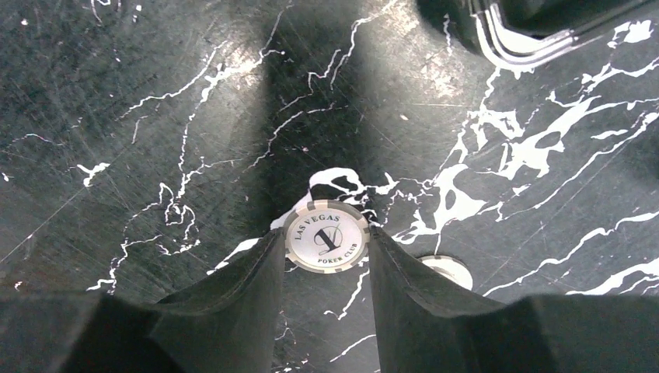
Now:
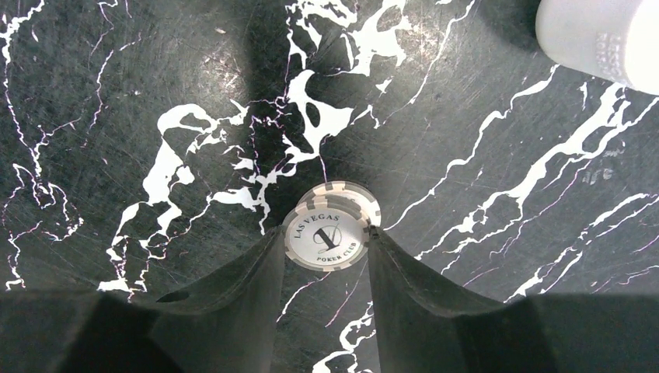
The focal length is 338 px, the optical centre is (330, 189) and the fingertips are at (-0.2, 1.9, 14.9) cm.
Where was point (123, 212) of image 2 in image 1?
[241, 243]
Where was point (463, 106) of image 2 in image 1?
[576, 219]
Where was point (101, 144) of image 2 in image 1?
[250, 184]
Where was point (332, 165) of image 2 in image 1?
[446, 243]
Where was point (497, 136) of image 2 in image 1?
[594, 247]
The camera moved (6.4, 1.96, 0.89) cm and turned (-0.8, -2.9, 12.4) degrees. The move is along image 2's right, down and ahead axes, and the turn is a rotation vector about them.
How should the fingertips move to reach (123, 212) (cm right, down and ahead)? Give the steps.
Match in image 1: (241, 243)
Lens distortion: small
Corrected for the turn = (241, 243) rotated by (0.8, 2.9, -12.4) degrees = (272, 253)
Parallax in x = 272 - 123 = 149 px
Pixels from centre = 272 - 330 = -58 px
Depth = (focal length * move right - pixels from centre * move ahead) / parallax = (338 * 6.4 - (-58) * 0.89) / 149 = (2163.2 - (-51.62)) / 149 = 2214.82 / 149 = 14.9 cm
Right of the camera = (x - centre x) * depth / focal length = (123 - 330) * 14.9 / 338 = -9.1 cm
Down from the camera = (y - centre y) * depth / focal length = (212 - 189) * 14.9 / 338 = 1.0 cm
From the fingertips = (right, down, depth) - fingertips = (-9.1, 1.0, 14.9) - (-0.2, 1.9, 14.9) = (-8.9, -0.9, 0.0) cm
If I closed now, would that point be between the fingertips? no
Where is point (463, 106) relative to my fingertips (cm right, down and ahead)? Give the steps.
Match in image 1: (576, 219)
Lens distortion: small
Corrected for the turn = (576, 219) rotated by (0.8, 2.9, -12.4) degrees = (603, 158)
Parallax in x = 603 - 463 = 140 px
Pixels from centre = 603 - 330 = 273 px
Depth = (focal length * move right - pixels from centre * move ahead) / parallax = (338 * 6.4 - 273 * 0.89) / 140 = (2163.2 - 242.97) / 140 = 1920.23 / 140 = 13.7 cm
Right of the camera = (x - centre x) * depth / focal length = (463 - 330) * 13.7 / 338 = 5.4 cm
Down from the camera = (y - centre y) * depth / focal length = (106 - 189) * 13.7 / 338 = -3.4 cm
From the fingertips = (right, down, depth) - fingertips = (5.4, -3.4, 13.7) - (-0.2, 1.9, 14.9) = (5.6, -5.3, -1.2) cm
If I closed now, would that point be between the fingertips? no
